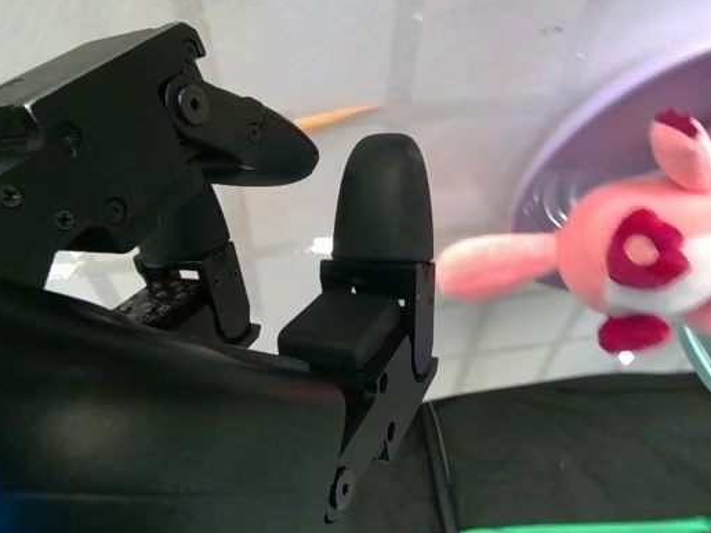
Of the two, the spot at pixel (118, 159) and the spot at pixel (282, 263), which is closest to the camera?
the spot at pixel (118, 159)
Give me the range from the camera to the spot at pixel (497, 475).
77.0 cm
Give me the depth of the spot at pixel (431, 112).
26.9 cm
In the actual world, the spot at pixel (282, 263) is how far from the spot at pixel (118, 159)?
26.0 cm
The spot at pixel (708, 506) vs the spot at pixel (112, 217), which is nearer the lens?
the spot at pixel (112, 217)
